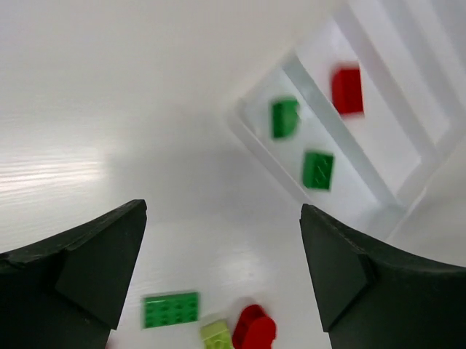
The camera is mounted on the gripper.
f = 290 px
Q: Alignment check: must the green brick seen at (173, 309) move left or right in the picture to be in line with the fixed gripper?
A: right
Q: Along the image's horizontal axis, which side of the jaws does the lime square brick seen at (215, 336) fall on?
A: left
